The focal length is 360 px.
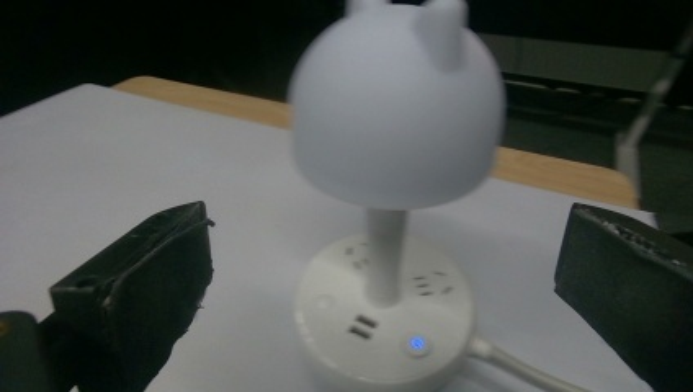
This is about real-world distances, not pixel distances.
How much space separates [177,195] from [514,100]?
78.50 inches

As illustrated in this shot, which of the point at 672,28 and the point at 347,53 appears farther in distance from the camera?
the point at 672,28

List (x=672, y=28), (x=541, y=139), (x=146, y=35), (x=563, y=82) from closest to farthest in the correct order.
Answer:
(x=146, y=35) → (x=672, y=28) → (x=563, y=82) → (x=541, y=139)

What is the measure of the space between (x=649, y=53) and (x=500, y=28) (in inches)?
21.02

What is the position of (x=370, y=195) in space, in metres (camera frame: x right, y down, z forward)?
(0.009, 0.000, 0.127)

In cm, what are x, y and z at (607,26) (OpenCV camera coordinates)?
(97.9, -63.3, 132.1)

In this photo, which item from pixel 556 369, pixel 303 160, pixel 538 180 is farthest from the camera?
pixel 538 180

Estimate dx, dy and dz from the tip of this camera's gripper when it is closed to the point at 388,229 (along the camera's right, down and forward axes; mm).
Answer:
(13, 11, 71)

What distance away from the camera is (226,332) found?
247mm

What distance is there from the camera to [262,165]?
1.310 feet

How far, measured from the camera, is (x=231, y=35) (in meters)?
1.463

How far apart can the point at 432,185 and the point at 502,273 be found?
19.1 centimetres

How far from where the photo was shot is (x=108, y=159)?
0.422m

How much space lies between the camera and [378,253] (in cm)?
19.5

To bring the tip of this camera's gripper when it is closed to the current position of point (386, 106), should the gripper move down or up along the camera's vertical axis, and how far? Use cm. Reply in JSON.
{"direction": "up", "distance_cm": 3.5}

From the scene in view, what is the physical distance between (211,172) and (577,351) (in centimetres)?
36.5

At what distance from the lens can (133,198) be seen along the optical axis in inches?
14.30

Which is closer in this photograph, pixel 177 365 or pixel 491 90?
pixel 491 90

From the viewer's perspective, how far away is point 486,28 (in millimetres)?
1507

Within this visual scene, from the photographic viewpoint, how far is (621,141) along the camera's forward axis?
1.647 meters

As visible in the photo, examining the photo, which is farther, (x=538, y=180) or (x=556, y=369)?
(x=538, y=180)

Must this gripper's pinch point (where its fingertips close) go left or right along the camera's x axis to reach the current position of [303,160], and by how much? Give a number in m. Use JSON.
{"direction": "left", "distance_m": 0.026}

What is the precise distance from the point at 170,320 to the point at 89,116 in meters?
0.570

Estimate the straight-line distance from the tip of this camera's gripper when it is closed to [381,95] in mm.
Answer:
39

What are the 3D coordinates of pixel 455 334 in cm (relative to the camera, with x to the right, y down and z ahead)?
(6.4, 8.1, 20.8)

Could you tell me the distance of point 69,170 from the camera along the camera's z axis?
1.334ft
